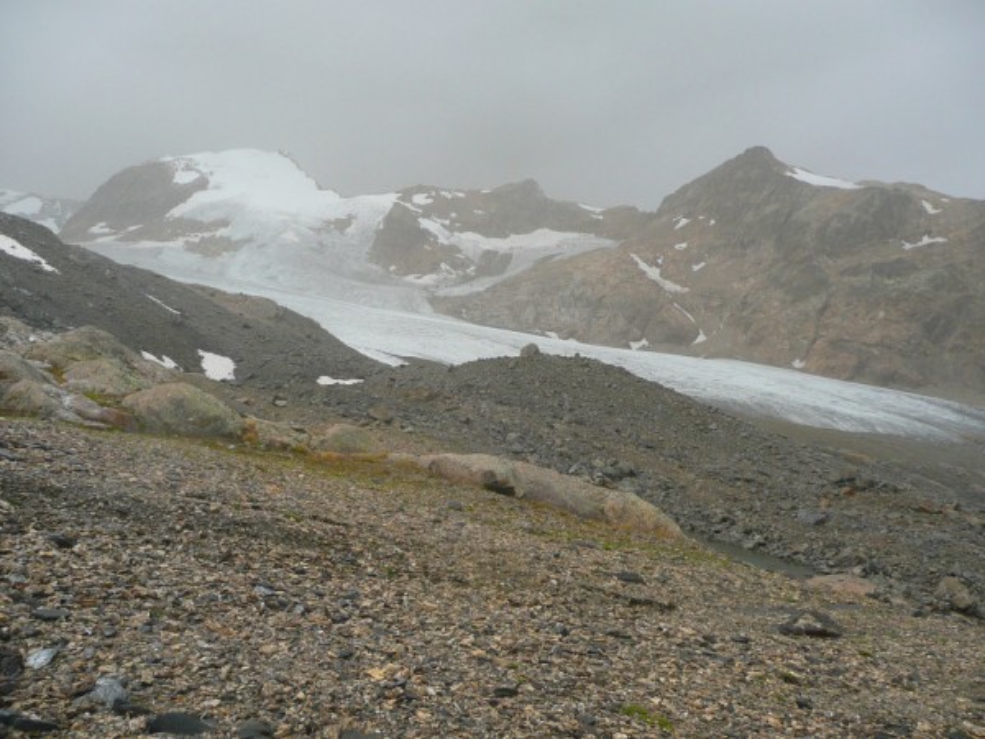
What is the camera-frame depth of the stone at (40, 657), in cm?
682.4
